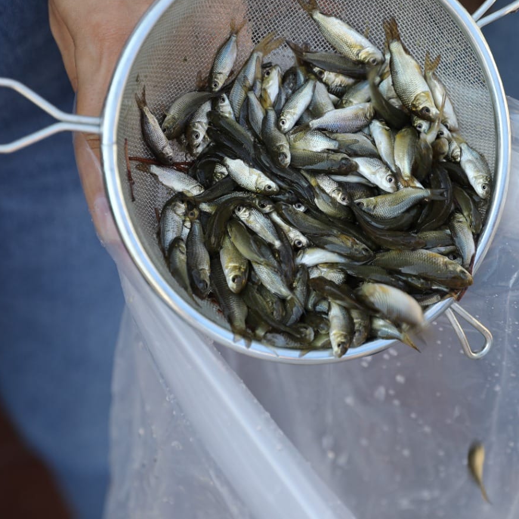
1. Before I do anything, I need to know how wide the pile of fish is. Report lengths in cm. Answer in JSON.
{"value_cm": 15.9}
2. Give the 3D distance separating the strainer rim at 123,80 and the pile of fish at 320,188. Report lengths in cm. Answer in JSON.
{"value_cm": 10.6}
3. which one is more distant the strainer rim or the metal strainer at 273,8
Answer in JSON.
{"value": "metal strainer"}
